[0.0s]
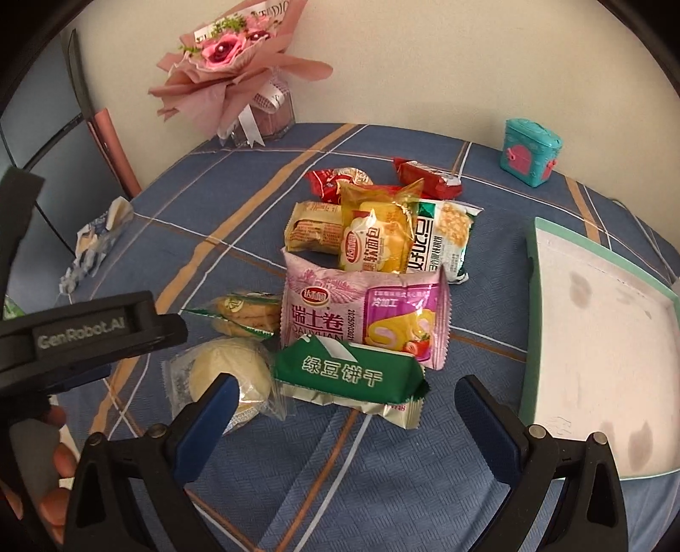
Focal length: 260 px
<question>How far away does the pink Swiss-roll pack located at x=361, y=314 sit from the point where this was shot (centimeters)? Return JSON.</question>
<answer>{"value_cm": 13.5}</answer>
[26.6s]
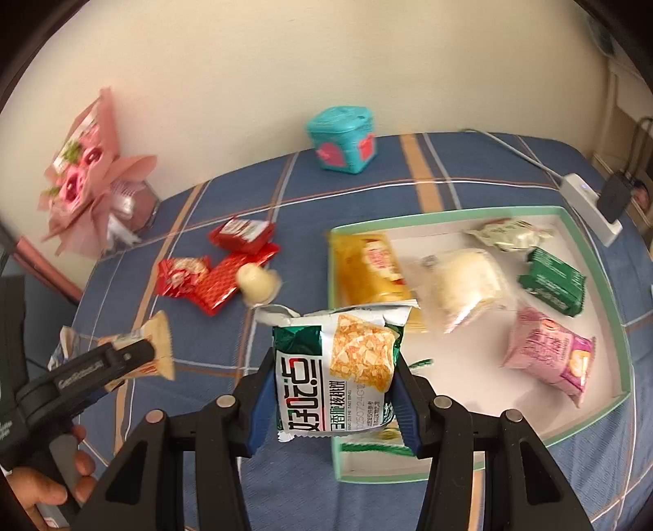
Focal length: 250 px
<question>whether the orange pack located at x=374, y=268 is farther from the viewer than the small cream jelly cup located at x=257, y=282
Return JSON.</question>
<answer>{"value": false}</answer>
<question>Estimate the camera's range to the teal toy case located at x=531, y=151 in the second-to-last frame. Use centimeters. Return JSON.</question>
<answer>{"value_cm": 24.6}</answer>
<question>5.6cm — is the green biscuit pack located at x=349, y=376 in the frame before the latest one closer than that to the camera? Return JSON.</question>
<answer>{"value": false}</answer>
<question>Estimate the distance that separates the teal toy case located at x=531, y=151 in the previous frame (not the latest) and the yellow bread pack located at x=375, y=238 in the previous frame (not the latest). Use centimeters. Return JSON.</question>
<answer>{"value_cm": 29.8}</answer>
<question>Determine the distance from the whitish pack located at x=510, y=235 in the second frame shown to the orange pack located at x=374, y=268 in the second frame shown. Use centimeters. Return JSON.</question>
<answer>{"value_cm": 14.0}</answer>
